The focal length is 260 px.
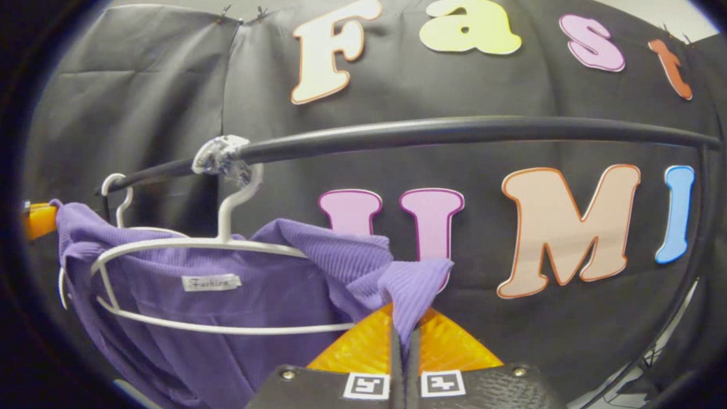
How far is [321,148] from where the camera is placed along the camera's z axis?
162 millimetres

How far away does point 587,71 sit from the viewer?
12.83 inches

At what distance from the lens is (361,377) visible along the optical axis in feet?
0.213

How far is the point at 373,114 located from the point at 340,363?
507mm

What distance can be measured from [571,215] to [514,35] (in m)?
0.481

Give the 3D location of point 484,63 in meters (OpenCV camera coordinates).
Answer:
(0.246, -0.346, 0.420)

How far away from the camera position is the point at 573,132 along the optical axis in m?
0.119

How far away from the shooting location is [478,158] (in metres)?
0.426

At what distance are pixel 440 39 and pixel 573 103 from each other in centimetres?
33.9

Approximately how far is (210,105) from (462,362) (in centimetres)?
80.2

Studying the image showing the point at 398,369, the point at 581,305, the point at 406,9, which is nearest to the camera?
the point at 398,369

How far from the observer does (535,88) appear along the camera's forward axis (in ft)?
1.253

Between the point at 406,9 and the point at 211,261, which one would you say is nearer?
the point at 211,261

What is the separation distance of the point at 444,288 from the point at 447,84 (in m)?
0.481

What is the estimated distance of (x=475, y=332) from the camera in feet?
1.482

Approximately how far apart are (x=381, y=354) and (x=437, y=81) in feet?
1.752

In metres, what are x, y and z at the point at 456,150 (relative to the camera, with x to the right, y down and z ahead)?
(0.172, -0.115, 0.441)

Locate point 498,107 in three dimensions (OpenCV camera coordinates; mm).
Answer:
(259, -218, 414)

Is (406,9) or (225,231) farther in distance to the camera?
(406,9)

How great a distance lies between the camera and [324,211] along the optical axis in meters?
0.548

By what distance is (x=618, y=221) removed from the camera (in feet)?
1.048

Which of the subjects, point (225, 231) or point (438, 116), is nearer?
point (225, 231)

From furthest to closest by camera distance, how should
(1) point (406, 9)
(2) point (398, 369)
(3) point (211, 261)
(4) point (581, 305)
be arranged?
(1) point (406, 9) → (4) point (581, 305) → (3) point (211, 261) → (2) point (398, 369)
